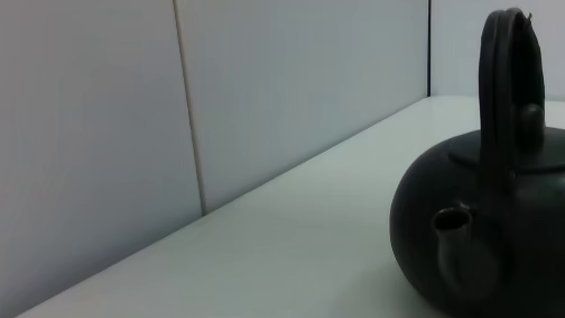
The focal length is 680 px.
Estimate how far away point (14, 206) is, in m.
0.42
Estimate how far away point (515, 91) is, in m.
0.38
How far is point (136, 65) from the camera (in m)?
0.47
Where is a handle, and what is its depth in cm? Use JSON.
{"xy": [509, 126], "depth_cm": 31.6}
